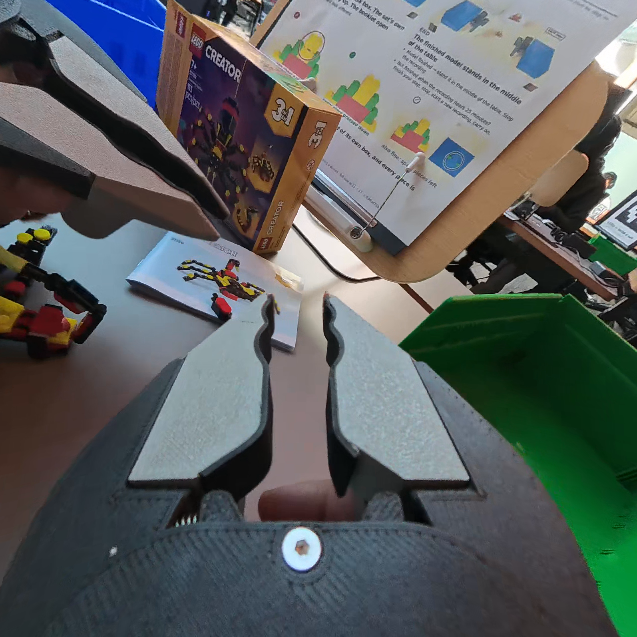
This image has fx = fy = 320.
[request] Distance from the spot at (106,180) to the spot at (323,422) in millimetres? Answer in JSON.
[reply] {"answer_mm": 188}
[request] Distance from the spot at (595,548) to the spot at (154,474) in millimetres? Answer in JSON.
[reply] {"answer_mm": 370}
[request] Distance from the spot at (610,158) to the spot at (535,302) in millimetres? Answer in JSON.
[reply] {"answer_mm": 5856}
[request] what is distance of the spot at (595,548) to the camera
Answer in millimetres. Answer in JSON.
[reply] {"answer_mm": 274}
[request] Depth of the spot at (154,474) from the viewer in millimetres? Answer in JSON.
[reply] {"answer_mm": 61}
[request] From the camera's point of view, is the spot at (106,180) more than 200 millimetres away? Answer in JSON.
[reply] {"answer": false}
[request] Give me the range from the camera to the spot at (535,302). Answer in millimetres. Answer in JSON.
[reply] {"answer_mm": 333}
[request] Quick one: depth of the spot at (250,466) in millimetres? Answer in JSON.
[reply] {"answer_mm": 69}
